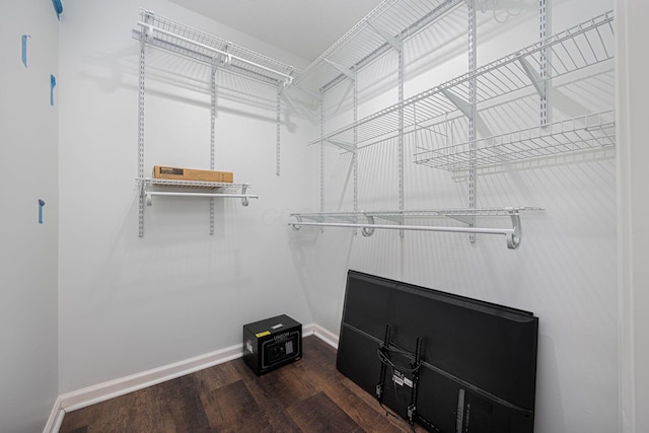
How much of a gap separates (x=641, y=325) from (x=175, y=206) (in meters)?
2.25

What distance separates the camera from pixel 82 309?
163 centimetres

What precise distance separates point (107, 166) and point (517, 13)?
250 cm

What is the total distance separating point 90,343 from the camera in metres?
1.65

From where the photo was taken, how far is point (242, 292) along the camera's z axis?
224 centimetres

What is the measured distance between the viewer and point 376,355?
173 cm

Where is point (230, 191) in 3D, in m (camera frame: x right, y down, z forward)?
(-0.79, -0.21, 2.19)

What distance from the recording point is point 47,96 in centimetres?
138

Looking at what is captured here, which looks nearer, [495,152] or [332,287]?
[495,152]

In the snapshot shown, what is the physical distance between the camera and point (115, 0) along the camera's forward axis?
173 centimetres

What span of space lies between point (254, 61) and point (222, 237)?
1.54m

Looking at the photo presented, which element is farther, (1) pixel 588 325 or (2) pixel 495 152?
(2) pixel 495 152

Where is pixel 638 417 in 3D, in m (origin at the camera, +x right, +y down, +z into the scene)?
(0.59, 0.38, 0.49)

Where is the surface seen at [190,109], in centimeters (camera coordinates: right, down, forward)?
(-104, -83, 200)

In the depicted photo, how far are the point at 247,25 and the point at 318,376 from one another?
280 cm

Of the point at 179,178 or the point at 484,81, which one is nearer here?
the point at 484,81

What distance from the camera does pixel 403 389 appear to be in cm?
153

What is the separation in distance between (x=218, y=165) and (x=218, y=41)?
865mm

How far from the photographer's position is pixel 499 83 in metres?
1.36

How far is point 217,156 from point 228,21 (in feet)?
3.51

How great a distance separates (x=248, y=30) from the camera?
7.13 ft

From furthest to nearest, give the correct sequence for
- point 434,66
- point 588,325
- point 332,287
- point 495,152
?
point 332,287
point 434,66
point 495,152
point 588,325

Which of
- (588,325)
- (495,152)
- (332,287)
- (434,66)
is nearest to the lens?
(588,325)
